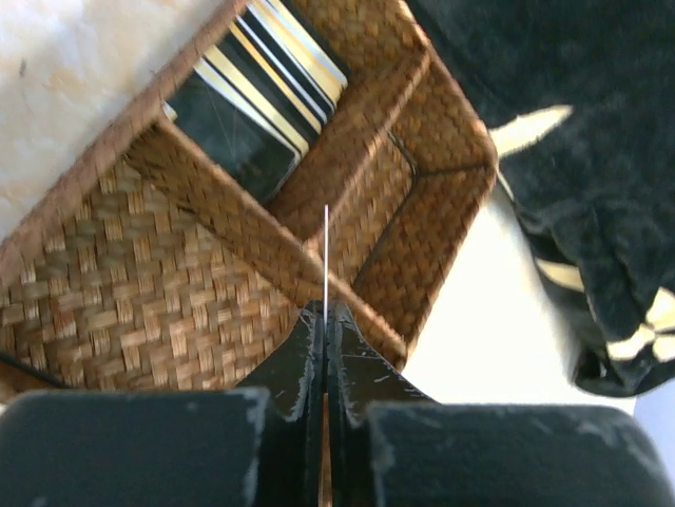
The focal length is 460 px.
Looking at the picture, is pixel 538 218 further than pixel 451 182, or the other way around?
pixel 538 218

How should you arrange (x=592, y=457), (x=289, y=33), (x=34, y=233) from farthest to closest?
(x=289, y=33)
(x=34, y=233)
(x=592, y=457)

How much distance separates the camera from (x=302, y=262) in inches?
8.87

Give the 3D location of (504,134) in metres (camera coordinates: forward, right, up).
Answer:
(0.334, 0.122, 0.087)

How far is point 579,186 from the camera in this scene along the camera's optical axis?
35.4 centimetres

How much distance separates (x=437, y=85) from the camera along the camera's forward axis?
288 mm

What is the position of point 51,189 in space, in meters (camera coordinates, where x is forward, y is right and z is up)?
(0.211, -0.136, 0.030)

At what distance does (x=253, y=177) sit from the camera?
263mm

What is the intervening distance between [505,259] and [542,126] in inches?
7.14

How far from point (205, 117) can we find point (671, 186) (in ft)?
1.11

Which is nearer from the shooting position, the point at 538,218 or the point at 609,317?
the point at 538,218

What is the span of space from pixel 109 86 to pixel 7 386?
5.90 inches

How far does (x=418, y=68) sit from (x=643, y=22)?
0.13 meters

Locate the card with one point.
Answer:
[327, 254]

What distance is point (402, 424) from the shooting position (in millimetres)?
33

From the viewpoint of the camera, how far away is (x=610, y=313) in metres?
0.46

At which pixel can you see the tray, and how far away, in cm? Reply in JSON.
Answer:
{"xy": [83, 175], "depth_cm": 16.1}

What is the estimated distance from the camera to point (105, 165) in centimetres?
16.2

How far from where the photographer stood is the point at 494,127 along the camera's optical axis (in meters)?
0.32
